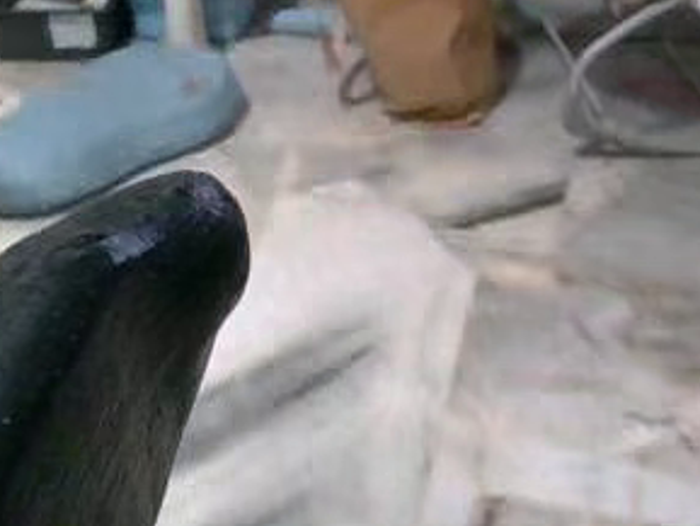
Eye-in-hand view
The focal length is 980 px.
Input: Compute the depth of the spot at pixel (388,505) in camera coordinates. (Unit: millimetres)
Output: 1045 millimetres.
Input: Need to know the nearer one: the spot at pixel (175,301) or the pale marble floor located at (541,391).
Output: The spot at pixel (175,301).
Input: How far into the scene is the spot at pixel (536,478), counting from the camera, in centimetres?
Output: 106 centimetres.
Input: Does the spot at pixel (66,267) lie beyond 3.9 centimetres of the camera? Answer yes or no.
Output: Yes.
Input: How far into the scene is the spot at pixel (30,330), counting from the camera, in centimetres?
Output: 7 centimetres.
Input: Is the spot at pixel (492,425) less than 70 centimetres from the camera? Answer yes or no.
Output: No.
